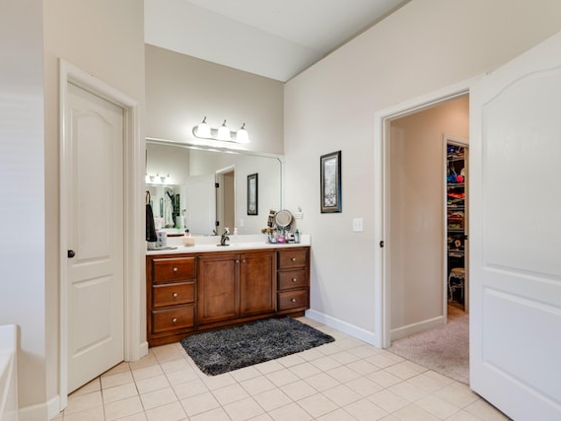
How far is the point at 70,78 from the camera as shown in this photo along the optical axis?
6.66ft

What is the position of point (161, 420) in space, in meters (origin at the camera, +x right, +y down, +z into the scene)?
(-0.67, 1.19, 1.84)

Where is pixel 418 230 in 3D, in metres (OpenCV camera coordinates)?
(1.40, 0.20, 3.24)

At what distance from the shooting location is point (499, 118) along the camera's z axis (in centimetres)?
188

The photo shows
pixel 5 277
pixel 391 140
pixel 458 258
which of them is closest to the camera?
pixel 5 277

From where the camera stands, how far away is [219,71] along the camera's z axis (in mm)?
3683

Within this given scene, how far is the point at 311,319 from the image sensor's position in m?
3.63

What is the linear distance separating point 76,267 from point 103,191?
1.85 ft

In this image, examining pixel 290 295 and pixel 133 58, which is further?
pixel 290 295

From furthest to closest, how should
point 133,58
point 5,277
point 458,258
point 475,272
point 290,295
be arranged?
point 458,258 > point 290,295 > point 133,58 > point 475,272 > point 5,277

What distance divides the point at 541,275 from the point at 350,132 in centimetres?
198

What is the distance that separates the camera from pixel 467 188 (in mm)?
3989

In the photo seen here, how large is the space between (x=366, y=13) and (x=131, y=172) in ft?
8.54

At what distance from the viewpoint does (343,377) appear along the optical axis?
232 centimetres

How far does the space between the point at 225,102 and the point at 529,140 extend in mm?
2978

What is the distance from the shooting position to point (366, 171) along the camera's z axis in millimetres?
2957

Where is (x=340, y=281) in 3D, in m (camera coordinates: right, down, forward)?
(0.61, 0.72, 3.27)

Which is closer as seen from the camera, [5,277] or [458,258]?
[5,277]

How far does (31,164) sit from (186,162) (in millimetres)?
1797

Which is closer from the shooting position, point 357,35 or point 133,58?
point 133,58

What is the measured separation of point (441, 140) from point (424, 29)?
1.31 metres

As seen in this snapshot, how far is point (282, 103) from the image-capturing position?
13.6ft

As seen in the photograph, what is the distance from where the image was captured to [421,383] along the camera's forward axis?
2.22m
